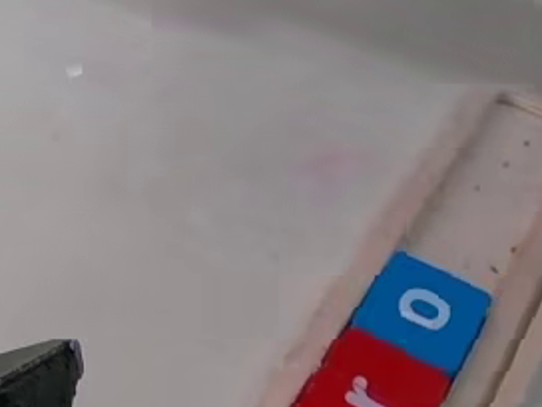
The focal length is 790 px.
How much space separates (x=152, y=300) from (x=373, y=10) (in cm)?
15.6

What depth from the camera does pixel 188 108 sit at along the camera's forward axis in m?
0.27

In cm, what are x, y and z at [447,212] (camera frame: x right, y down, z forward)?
(5.5, 0.3, 25.0)

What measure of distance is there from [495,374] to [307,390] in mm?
53

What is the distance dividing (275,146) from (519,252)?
8.5 cm

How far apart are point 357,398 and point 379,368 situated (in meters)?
0.01

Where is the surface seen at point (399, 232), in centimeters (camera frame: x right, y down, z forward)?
(3.9, 0.9, 24.0)

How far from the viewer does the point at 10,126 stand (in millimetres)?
261

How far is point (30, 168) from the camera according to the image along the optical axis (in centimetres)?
25.0

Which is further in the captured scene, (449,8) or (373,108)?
(449,8)

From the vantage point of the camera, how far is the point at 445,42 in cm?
30.8

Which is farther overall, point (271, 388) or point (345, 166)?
point (345, 166)

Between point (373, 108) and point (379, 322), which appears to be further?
point (373, 108)

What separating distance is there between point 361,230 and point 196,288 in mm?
55

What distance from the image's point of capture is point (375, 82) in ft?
0.95

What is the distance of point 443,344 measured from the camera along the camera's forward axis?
0.21m

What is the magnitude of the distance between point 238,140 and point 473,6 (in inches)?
4.83

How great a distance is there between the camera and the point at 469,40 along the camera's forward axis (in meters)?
0.31

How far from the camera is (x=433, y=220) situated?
246 mm

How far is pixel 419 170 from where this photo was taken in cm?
25.9

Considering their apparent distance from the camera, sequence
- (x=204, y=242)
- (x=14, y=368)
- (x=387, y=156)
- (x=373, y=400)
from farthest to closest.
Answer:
(x=387, y=156)
(x=204, y=242)
(x=373, y=400)
(x=14, y=368)

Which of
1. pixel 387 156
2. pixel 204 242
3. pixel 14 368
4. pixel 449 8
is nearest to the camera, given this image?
pixel 14 368

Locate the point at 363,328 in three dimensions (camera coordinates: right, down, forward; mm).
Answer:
(25, 34, 210)
